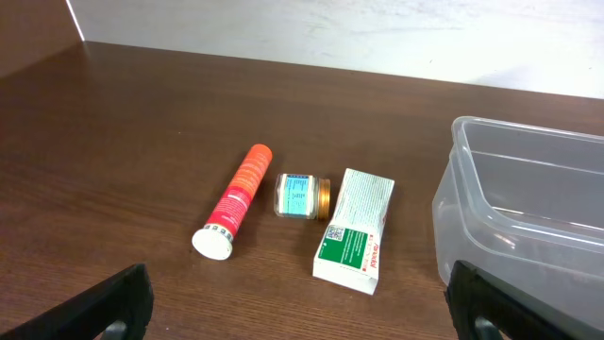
Input: Width of the small jar please. Use millimeters.
Output: 50 mm
Input: Can you tell me which is farther away, the small jar or the green-and-white box?
Output: the small jar
